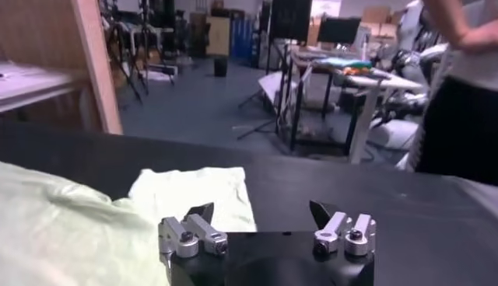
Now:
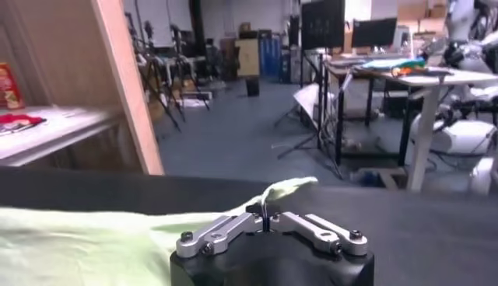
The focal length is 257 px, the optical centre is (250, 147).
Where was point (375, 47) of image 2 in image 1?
[338, 44]
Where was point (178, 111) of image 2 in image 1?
[141, 83]
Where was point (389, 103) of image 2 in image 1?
[344, 98]
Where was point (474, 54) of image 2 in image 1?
[413, 63]
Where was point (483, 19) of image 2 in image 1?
[426, 33]
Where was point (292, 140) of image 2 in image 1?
[253, 123]
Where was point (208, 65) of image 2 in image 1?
[176, 39]
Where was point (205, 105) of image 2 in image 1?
[169, 79]
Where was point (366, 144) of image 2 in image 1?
[320, 133]
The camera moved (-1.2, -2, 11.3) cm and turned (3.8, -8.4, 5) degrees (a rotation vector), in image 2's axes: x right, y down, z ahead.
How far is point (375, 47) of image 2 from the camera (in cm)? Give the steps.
Match in image 1: (338, 44)
Lens distortion: small
Corrected for the turn = (338, 44) rotated by (-3.8, 8.4, -5) degrees = (370, 49)
Disparity in x = 370 - 375 = -5 px, too small to triangulate
Depth by eye: about 341.2 cm
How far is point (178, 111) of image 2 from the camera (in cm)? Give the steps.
Match in image 1: (141, 83)
Lens distortion: small
Corrected for the turn = (141, 83) rotated by (-3.8, 8.4, -5) degrees = (180, 111)
Disparity in x = 180 - 178 = 2 px, too small to triangulate
Depth by eye: about 426.7 cm
